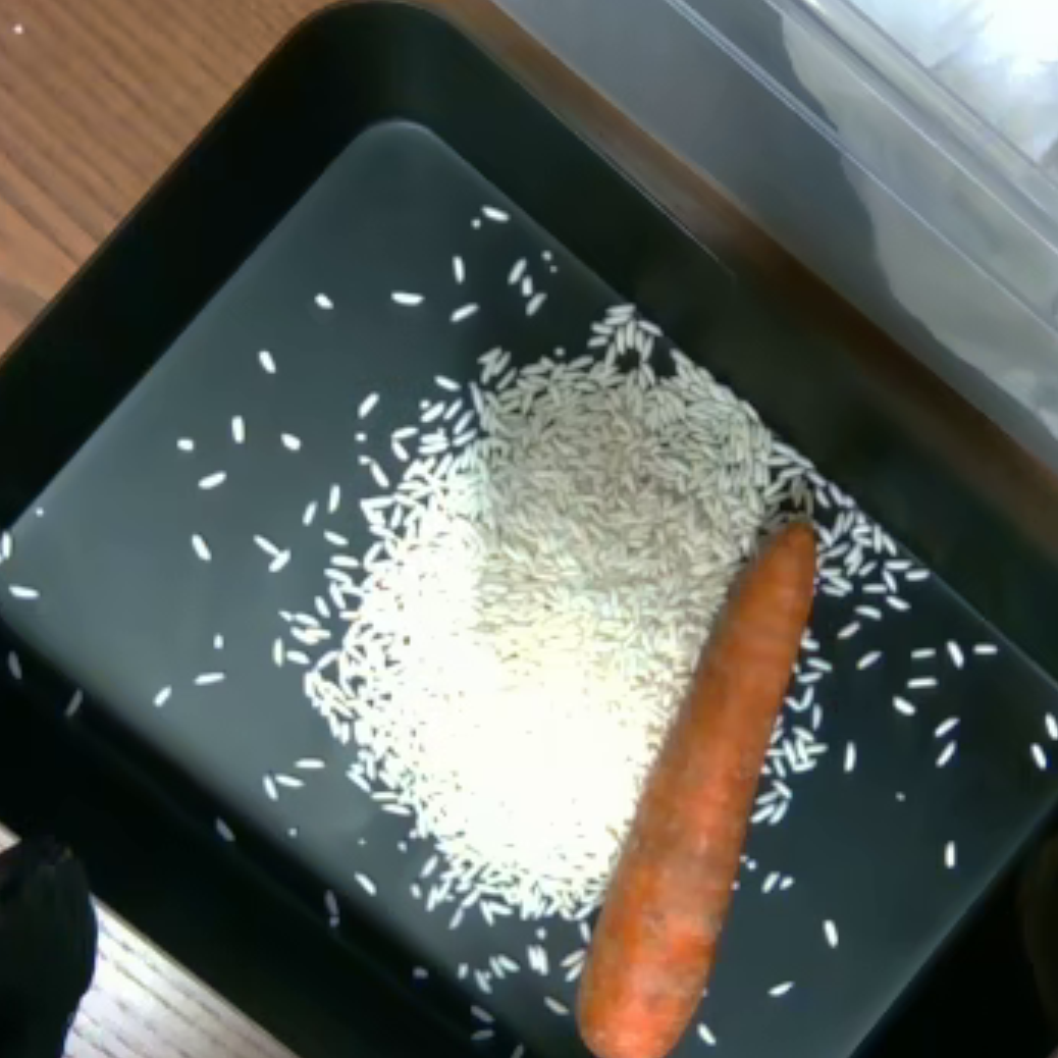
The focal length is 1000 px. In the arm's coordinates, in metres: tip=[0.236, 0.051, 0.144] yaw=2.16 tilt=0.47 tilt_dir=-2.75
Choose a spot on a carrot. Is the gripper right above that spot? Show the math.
Carrot: pixel (649, 961)
Spot straight below the gripper: (484, 679)
Gap right in the image ≈ 0.037 m
Gap up in the image ≈ -0.060 m
Image right, in the arm's axes = (cos(yaw), sin(yaw)) = (cos(2.16), sin(2.16)) = (-0.556, 0.831)
Image up, in the arm's axes = (-sin(yaw), cos(yaw)) = (-0.831, -0.556)
Move = gap right * image right + gap up * image up = 0.037 * (-0.556, 0.831) + (-0.060) * (-0.831, -0.556) = (0.029, 0.064) m
Goal = tip + move = (0.236, 0.051) + (0.029, 0.064) = (0.265, 0.115) m
Length of the move = sqrt(0.029^2 + 0.064^2) = 0.070 m
Lined up (within 0.02 m)? 0.070 >= 0.02, so no
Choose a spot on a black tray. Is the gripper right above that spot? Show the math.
Black tray: pixel (383, 117)
Spot straight below the gripper: (484, 679)
Gap right in the image ≈ -0.026 m
Gap up in the image ≈ 0.137 m
Image right, in the arm's axes = (cos(yaw), sin(yaw)) = (cos(2.16), sin(2.16)) = (-0.556, 0.831)
Image up, in the arm's axes = (-sin(yaw), cos(yaw)) = (-0.831, -0.556)
Move = gap right * image right + gap up * image up = -0.026 * (-0.556, 0.831) + 0.137 * (-0.831, -0.556) = (-0.099, -0.098) m
Goal = tip + move = (0.236, 0.051) + (-0.099, -0.098) = (0.137, -0.047) m
Length of the move = sqrt((-0.099)^2 + (-0.098)^2) = 0.139 m
Lined up (within 0.02 m)? 0.139 >= 0.02, so no
